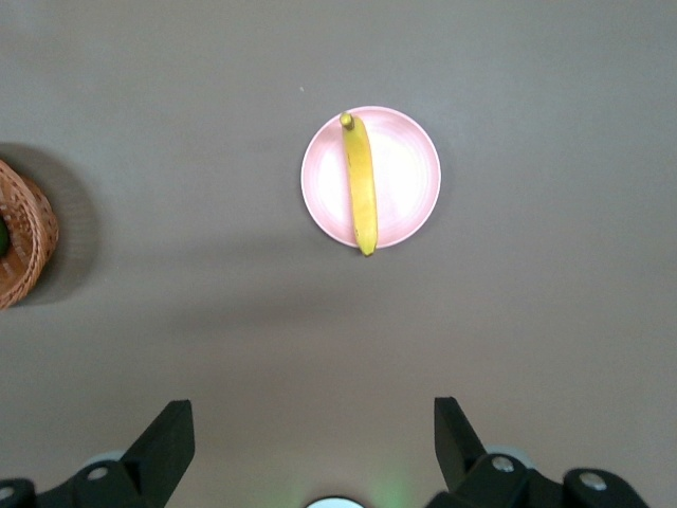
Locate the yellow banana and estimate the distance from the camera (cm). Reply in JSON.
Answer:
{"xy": [360, 184], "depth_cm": 55.8}

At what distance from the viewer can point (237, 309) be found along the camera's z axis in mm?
649

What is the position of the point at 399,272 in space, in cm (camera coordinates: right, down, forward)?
(8.9, 2.6, 62.7)

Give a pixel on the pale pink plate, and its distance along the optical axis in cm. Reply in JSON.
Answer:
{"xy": [407, 170], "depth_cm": 58.6}

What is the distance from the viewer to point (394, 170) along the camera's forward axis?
23.13 inches

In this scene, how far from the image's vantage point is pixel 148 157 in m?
0.61

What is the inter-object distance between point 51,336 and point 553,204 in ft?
2.69

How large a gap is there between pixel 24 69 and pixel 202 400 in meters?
0.57

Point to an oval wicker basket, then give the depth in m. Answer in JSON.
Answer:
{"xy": [31, 228], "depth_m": 0.599}

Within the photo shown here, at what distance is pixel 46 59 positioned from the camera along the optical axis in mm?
583

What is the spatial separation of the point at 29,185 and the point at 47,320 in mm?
222

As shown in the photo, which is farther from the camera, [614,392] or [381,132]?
[614,392]

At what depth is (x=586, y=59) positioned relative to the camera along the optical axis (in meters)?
0.56

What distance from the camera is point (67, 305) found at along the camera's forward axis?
65.8cm

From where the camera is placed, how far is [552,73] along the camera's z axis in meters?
0.56

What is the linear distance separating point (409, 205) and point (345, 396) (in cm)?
32.6

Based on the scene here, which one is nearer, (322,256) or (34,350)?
(322,256)

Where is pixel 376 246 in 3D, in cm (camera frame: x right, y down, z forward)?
(5.0, -1.4, 58.6)

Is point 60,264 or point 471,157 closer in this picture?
point 471,157

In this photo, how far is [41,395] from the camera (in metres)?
0.69
